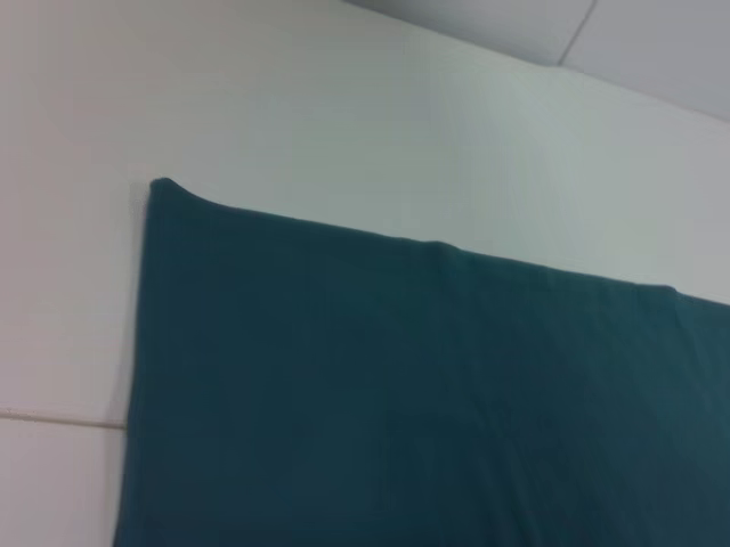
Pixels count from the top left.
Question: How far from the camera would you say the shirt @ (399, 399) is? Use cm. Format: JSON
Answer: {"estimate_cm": 34.6}

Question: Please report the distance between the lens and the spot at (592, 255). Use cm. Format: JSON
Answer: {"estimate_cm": 52.9}

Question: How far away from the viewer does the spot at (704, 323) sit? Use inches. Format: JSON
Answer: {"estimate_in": 20.0}

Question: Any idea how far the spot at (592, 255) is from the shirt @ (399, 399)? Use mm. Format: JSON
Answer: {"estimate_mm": 253}

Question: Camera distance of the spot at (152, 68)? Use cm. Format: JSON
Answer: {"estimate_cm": 49.9}

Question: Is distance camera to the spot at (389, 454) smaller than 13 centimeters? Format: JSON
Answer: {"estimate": false}

